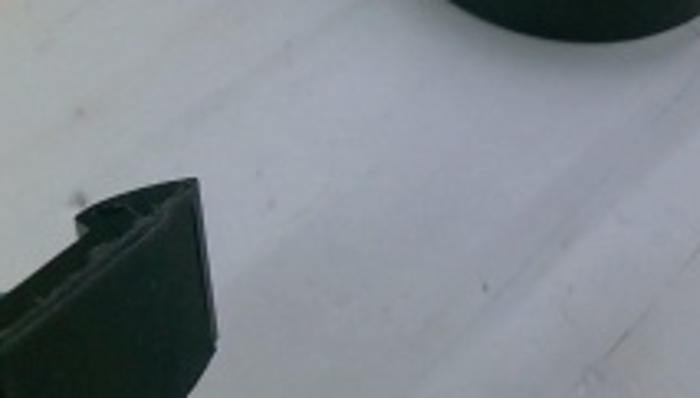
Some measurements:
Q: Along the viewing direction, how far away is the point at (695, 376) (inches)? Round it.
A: 7 in.
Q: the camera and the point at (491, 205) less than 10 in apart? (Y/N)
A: Y.
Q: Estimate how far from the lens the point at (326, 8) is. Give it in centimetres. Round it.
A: 26 cm.
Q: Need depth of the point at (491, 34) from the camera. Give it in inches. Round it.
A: 10 in.
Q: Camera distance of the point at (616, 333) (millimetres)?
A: 197 mm.
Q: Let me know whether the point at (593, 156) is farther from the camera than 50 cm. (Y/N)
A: N.
